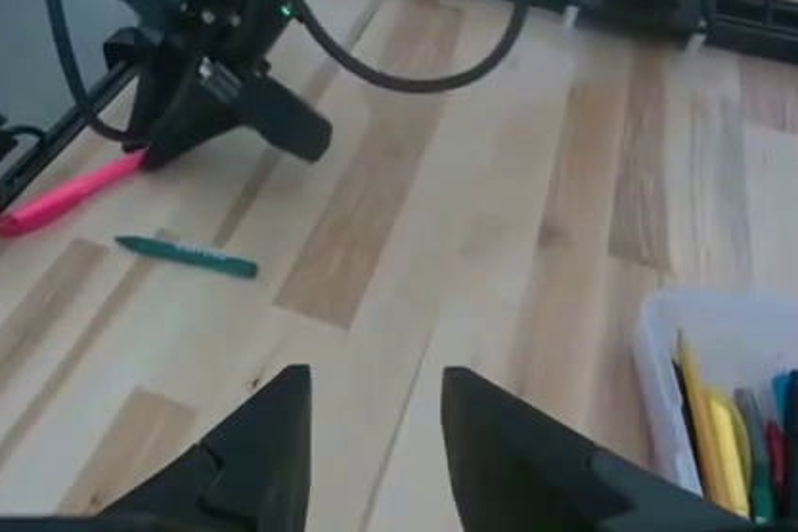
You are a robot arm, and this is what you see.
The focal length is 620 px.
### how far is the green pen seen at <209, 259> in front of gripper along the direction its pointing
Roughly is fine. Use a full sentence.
The forward offset of the green pen seen at <209, 259> from the gripper's fingertips along the gripper's pointing direction is 254 mm.

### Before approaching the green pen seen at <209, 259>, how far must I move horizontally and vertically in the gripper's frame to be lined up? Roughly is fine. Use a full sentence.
The sideways and vertical offset from the gripper's axis to the green pen seen at <209, 259> is 75 mm to the left and 60 mm down.

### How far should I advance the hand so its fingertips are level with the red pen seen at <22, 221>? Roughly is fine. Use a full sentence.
Ignoring sideways offset, the red pen seen at <22, 221> is ahead of the fingertips along the gripper's axis by 270 mm.

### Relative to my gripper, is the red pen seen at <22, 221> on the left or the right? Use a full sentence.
To reach the red pen seen at <22, 221>, the hand has to go left.

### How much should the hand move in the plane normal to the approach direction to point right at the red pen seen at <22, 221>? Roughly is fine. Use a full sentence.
To line the gripper up with the red pen seen at <22, 221> in its own frame, it should move 191 mm to the left and 41 mm down.

